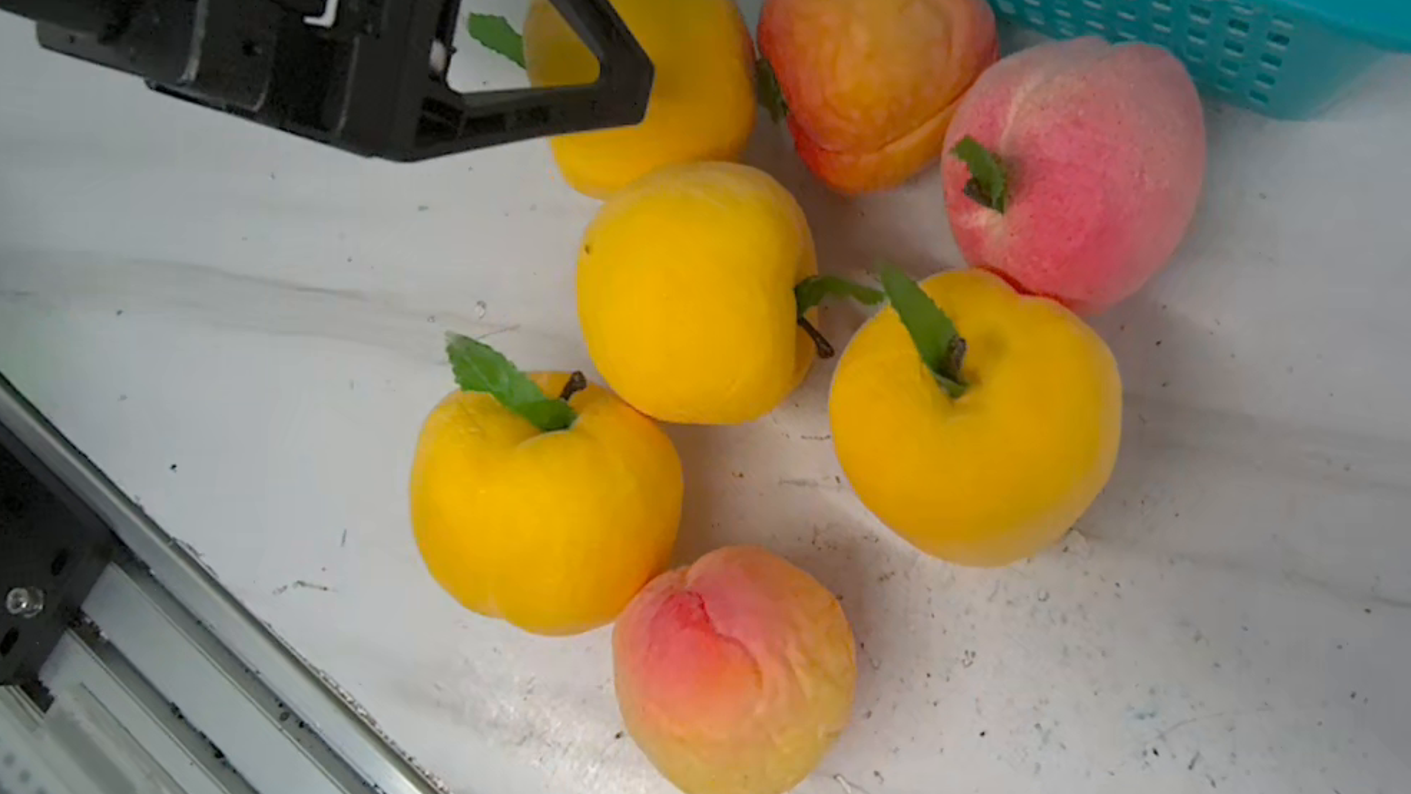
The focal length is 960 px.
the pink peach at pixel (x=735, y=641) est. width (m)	0.065
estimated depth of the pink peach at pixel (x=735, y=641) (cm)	25.0
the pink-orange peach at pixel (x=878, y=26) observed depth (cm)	27.7
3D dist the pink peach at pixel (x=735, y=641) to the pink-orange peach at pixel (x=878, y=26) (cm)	16.8
